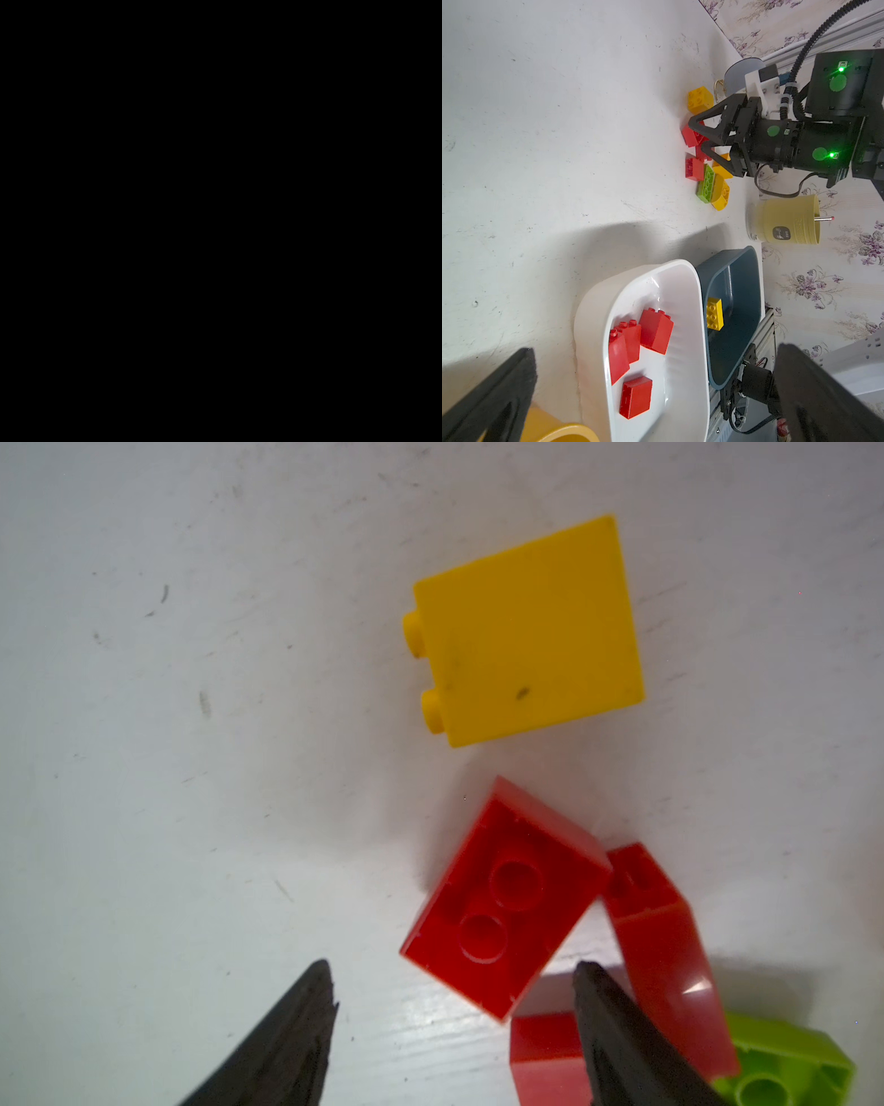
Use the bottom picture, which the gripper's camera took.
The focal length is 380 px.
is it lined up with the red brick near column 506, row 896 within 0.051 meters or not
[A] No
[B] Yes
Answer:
[B] Yes
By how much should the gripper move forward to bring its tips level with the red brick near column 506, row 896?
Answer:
0.8 centimeters
